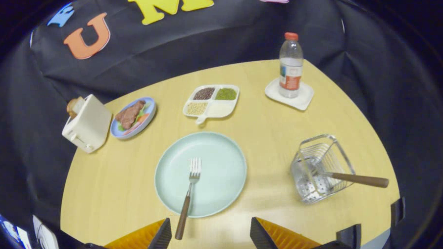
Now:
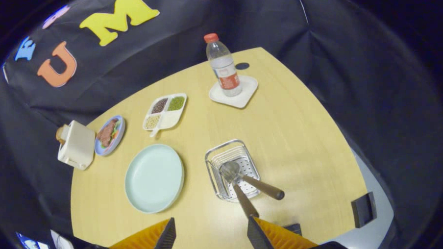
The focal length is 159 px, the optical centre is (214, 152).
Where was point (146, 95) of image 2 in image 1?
[183, 83]
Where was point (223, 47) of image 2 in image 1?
[298, 48]
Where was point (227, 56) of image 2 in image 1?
[300, 57]
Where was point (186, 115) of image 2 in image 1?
[239, 108]
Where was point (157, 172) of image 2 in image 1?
[204, 164]
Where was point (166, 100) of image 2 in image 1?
[212, 89]
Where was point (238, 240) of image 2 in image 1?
hidden
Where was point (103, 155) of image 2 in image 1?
[121, 138]
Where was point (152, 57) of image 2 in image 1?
[194, 47]
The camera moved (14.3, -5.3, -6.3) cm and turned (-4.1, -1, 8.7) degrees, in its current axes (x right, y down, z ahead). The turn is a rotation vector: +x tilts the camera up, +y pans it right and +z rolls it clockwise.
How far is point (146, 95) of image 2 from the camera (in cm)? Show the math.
Match in image 1: (183, 83)
Lens distortion: too large to triangulate
Depth ≈ 64.2 cm
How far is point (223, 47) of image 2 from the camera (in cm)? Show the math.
Match in image 1: (298, 48)
Lens distortion: too large to triangulate
Depth ≈ 29.7 cm
